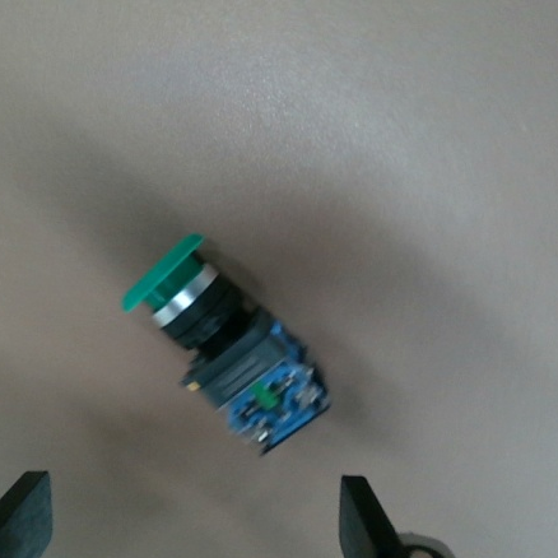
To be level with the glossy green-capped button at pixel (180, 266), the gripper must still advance 1.2 centimetres.
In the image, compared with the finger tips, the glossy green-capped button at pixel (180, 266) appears higher.
